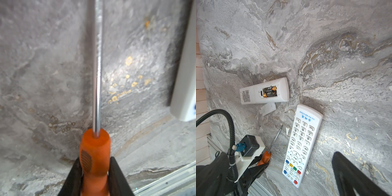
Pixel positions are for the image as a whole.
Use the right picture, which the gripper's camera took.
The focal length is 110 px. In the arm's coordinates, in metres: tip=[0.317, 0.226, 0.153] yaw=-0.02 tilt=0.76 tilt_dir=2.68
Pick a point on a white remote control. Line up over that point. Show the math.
White remote control: at (265, 91)
Spot straight below the gripper: (327, 115)
Error right in the picture: about -0.140 m
Error up in the picture: about 0.033 m
Picture right, in the arm's axes = (cos(yaw), sin(yaw)) = (cos(-0.02), sin(-0.02)) = (1.000, -0.020)
Picture up, in the arm's axes = (-sin(yaw), cos(yaw)) = (0.020, 1.000)
Move = error right * picture right + error up * picture up = -0.140 * (1.000, -0.020) + 0.033 * (0.020, 1.000) = (-0.139, 0.036) m
Target = tip + move = (0.317, 0.226) + (-0.139, 0.036) = (0.178, 0.262) m
Distance to move = sqrt((-0.139)^2 + 0.036^2) = 0.144 m
Lined up already (within 0.02 m)? 0.144 >= 0.02, so no
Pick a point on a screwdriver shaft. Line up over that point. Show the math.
Screwdriver shaft: at (274, 141)
Spot straight below the gripper: (327, 115)
Error right in the picture: about -0.134 m
Error up in the picture: about -0.098 m
Picture right, in the arm's axes = (cos(yaw), sin(yaw)) = (cos(-0.02), sin(-0.02)) = (1.000, -0.020)
Picture up, in the arm's axes = (-sin(yaw), cos(yaw)) = (0.020, 1.000)
Move = error right * picture right + error up * picture up = -0.134 * (1.000, -0.020) + (-0.098) * (0.020, 1.000) = (-0.136, -0.095) m
Target = tip + move = (0.317, 0.226) + (-0.136, -0.095) = (0.181, 0.131) m
Distance to move = sqrt((-0.136)^2 + (-0.095)^2) = 0.166 m
Lined up already (within 0.02 m)? 0.166 >= 0.02, so no
